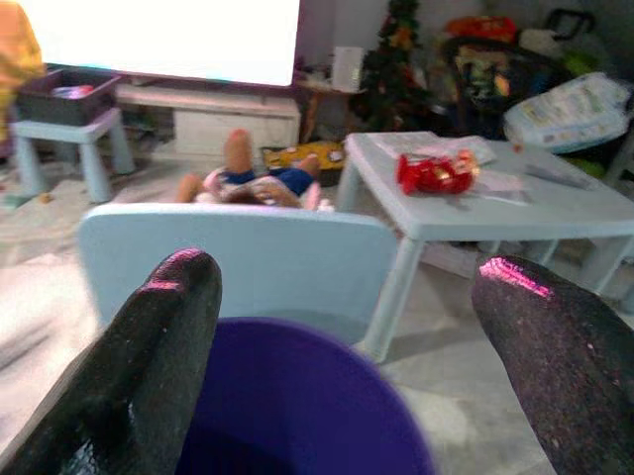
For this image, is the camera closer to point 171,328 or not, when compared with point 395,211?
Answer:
Yes
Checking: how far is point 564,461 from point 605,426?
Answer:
They're about 1.1 cm apart.
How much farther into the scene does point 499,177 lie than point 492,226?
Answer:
That's about 18.7 cm.
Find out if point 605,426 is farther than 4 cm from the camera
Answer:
Yes
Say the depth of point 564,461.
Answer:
Its depth is about 6.8 cm.
